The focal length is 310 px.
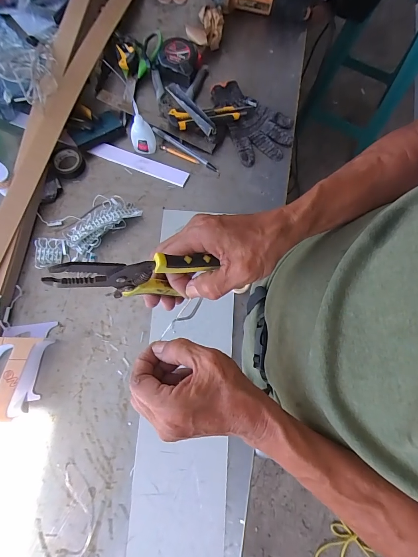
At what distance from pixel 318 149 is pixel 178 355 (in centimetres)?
151.6

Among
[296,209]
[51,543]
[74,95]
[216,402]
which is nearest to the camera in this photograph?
[216,402]

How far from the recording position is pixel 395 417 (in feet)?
0.794

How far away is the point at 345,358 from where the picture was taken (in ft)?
0.882

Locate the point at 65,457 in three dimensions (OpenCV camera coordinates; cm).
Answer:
(-21.7, 27.1, 46.4)

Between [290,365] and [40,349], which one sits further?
[40,349]

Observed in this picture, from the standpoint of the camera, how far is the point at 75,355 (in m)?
0.505

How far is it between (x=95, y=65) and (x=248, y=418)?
718 millimetres

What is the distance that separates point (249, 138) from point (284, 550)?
1.335 m

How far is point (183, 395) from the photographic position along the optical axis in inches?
9.94

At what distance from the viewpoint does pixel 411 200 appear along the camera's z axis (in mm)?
284

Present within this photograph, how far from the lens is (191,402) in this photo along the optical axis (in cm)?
25.0

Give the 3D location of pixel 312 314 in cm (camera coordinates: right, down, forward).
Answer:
(9.9, 3.5, 29.6)

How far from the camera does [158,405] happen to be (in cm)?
25.1

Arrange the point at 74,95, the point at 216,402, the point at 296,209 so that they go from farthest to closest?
the point at 74,95 > the point at 296,209 > the point at 216,402

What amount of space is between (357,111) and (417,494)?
5.899ft

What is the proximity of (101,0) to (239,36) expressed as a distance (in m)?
0.307

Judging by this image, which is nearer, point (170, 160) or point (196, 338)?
point (196, 338)

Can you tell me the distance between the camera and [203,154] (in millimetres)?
605

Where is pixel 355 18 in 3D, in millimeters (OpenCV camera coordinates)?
(439, -780, 919)

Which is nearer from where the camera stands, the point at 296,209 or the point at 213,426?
the point at 213,426

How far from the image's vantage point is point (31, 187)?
55.6 centimetres

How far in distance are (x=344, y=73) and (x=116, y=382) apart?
1872 millimetres
